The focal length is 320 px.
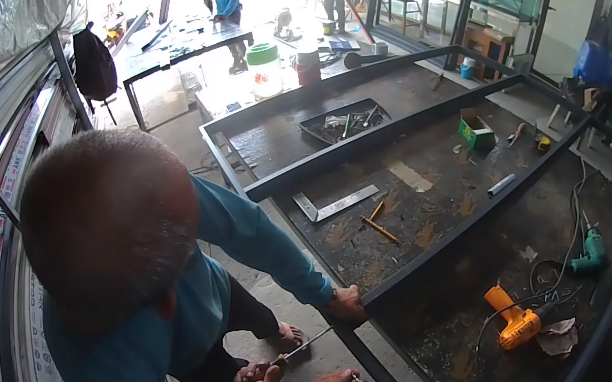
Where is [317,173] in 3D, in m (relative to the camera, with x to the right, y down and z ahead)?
(0.040, -0.058, 1.073)

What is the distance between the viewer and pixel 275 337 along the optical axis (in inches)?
52.09

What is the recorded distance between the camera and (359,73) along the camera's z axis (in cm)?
156.9

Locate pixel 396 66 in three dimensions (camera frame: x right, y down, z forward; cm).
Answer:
(50.5, -73.9, 167.9)

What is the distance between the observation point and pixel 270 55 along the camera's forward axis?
141.1cm

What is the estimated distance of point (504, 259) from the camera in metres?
0.746

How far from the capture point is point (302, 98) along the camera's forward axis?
1.502 m

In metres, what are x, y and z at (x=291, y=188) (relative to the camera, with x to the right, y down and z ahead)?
(-0.047, -0.009, 1.021)

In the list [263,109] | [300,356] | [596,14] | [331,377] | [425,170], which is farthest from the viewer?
[596,14]

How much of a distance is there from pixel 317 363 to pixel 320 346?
3.33 inches

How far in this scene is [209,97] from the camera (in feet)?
5.383

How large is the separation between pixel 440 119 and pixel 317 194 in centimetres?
66.9

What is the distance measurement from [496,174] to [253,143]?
946 millimetres

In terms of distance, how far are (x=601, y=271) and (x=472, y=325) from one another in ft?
1.660

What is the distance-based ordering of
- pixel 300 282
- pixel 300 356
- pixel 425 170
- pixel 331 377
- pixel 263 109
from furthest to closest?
pixel 263 109
pixel 300 356
pixel 425 170
pixel 300 282
pixel 331 377

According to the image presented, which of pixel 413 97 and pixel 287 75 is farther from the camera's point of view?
pixel 287 75

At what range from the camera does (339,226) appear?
0.906m

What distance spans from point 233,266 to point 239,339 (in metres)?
0.461

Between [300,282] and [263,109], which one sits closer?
[300,282]

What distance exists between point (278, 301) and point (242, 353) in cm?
32.5

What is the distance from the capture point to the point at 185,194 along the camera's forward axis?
9.95 inches

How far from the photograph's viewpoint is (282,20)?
4499 mm

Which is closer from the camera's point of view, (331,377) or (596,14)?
(331,377)
